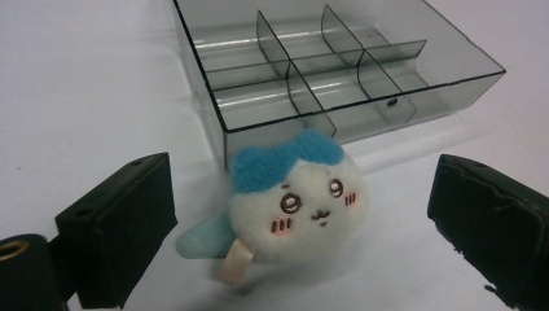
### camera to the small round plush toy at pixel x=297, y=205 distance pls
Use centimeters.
11.6 cm

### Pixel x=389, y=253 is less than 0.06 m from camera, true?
no

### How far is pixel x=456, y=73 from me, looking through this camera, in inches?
7.9 in

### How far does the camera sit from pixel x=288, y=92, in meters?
0.193 m

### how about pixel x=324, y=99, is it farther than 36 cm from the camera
no

